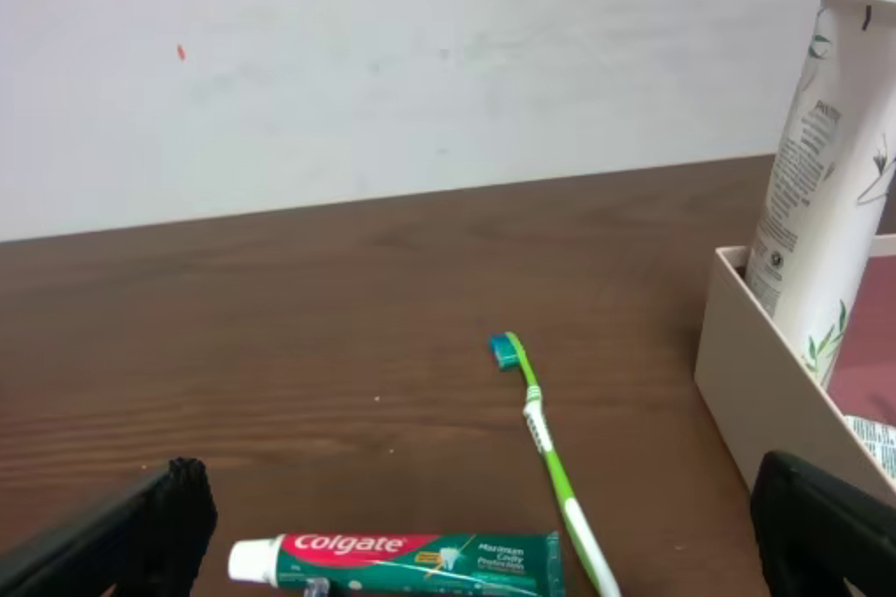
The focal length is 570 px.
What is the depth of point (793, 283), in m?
0.245
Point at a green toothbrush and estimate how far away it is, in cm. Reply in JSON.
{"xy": [508, 350], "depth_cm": 37.5}
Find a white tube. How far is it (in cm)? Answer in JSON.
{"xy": [872, 37], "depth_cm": 20.6}
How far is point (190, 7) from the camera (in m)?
0.510
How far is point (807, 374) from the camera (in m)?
0.216
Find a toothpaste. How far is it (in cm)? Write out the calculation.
Pixel: (469, 562)
Edge pixels: (229, 564), (559, 564)
Apparent size = 559 - 229 = 330 px
Real size ≈ 14.8 cm
Depth = focal length * real size / apparent size = 570 * 14.8 / 330 = 25.6 cm
